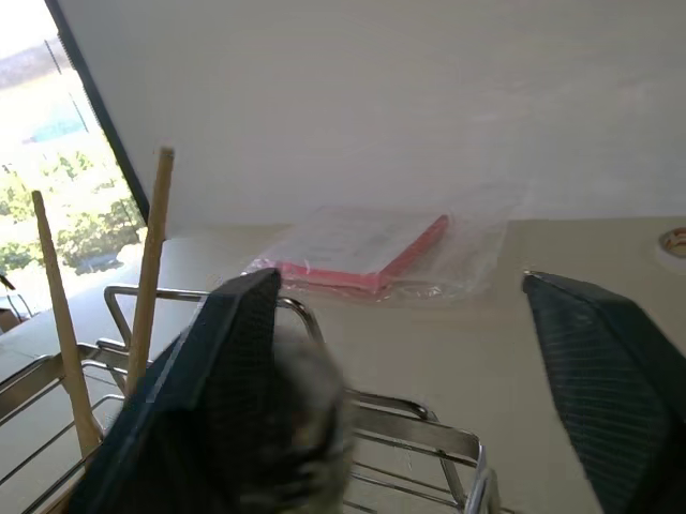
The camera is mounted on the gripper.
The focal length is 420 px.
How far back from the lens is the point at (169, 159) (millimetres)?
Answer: 141
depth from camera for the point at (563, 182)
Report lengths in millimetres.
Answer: 564
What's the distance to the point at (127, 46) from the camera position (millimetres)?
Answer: 839
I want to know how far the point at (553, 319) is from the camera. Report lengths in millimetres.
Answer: 86
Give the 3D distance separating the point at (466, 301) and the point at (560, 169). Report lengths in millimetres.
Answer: 282
